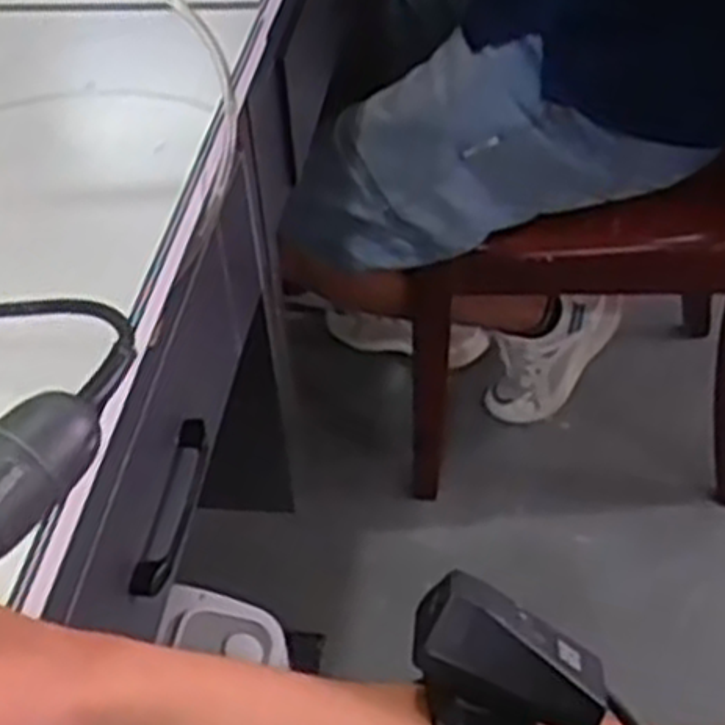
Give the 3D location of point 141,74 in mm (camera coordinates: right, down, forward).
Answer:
(-152, -198, 761)

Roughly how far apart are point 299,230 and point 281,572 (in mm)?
512

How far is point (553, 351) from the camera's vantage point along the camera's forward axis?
1640 mm

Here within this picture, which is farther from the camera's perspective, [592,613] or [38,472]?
[592,613]

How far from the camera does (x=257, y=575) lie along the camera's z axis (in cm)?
151.9

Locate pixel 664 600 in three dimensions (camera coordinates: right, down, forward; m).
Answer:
(0.408, 0.321, 1.472)

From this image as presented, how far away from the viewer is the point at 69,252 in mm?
551

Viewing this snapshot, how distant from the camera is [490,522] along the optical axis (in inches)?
60.16

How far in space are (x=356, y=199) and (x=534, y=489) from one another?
52.8 centimetres

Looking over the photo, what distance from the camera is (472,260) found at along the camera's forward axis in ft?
4.320

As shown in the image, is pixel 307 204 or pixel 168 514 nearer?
pixel 168 514

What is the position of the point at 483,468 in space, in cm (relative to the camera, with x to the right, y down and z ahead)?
(17.5, 15.5, 159.2)

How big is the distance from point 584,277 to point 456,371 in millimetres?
471

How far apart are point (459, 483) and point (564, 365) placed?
0.248 metres

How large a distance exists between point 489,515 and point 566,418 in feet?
0.805

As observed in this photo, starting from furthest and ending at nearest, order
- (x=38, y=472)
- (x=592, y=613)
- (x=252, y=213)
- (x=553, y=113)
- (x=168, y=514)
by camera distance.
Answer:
(x=592, y=613) → (x=553, y=113) → (x=252, y=213) → (x=168, y=514) → (x=38, y=472)

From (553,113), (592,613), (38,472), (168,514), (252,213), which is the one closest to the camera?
(38,472)

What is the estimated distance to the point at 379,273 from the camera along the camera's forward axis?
4.313 ft

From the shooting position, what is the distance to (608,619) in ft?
4.867

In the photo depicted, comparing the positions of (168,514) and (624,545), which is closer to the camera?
(168,514)

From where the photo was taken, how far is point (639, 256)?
1.357 metres

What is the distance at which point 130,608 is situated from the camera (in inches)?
22.20

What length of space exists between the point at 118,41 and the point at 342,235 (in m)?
0.577
